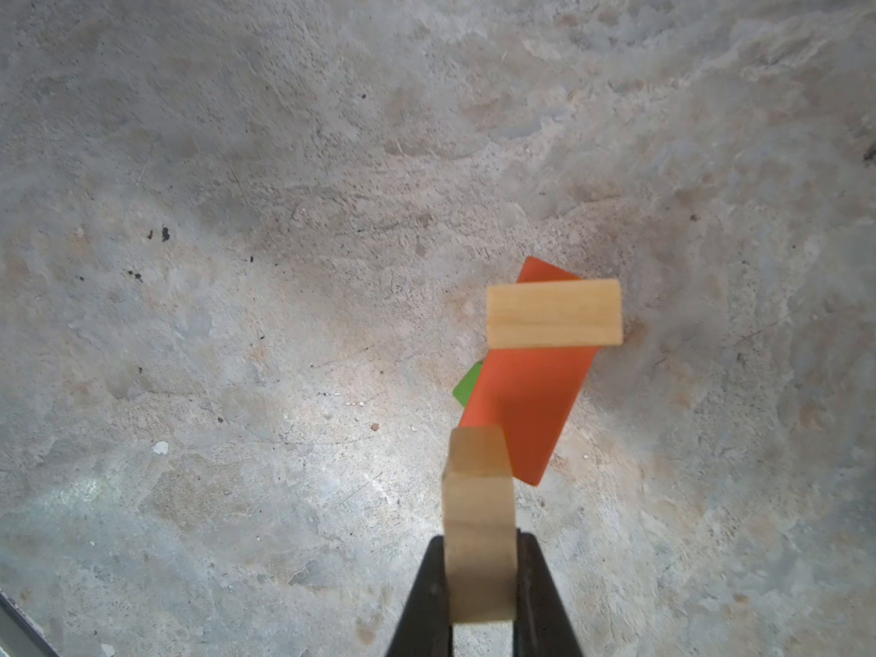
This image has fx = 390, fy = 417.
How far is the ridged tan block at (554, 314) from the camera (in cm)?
8.7
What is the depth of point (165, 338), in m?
0.202
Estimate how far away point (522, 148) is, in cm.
17.5
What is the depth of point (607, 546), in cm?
17.6
